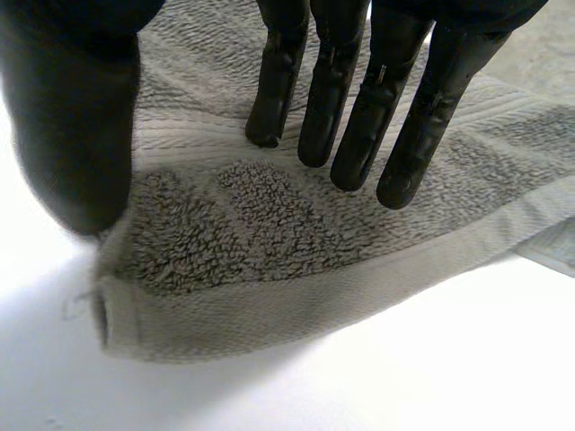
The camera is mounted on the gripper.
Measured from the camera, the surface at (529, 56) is 57 cm away.
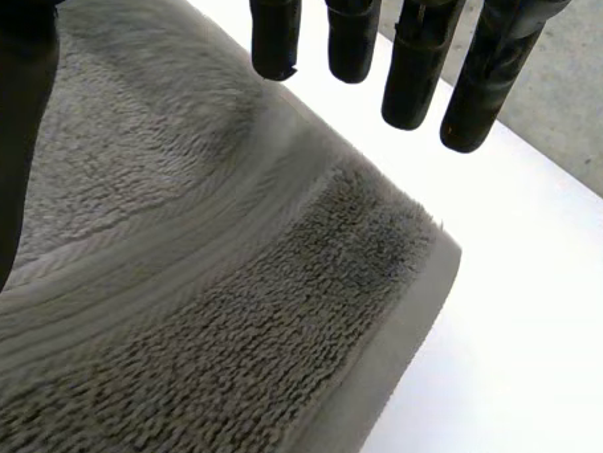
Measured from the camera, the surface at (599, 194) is 53 cm away.
